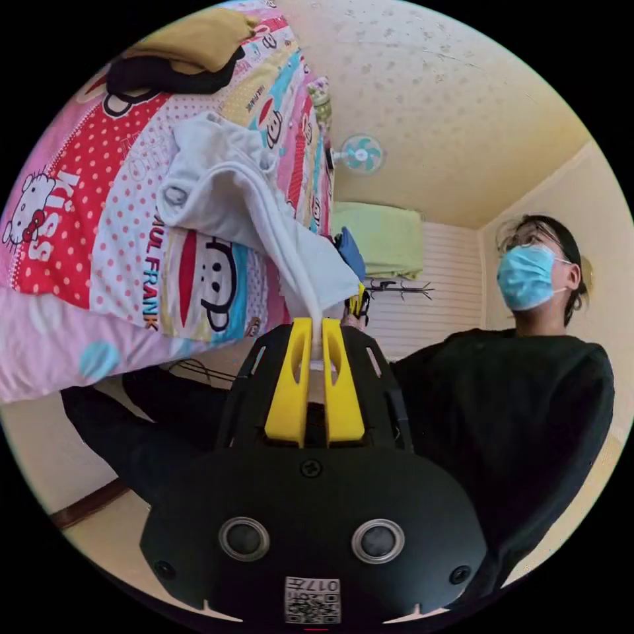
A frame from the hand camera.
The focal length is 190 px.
distance camera point (x=456, y=279)
(in feet) Answer: 8.2 ft
Assess if point (x=195, y=258) is at a larger distance from the camera than point (x=388, y=327). Answer: no
What distance is point (x=429, y=235) from the camera at, in feet? Answer: 8.3 ft
How much more remote from the camera is point (x=452, y=293) than point (x=163, y=355), in feet? Answer: 7.5 ft
For this image, determine the depth of point (x=436, y=239). (in feet) Answer: 8.3 ft
Estimate how far point (x=436, y=239) lies from point (x=429, y=235) in the physical scene. (in feet) Answer: 0.4 ft
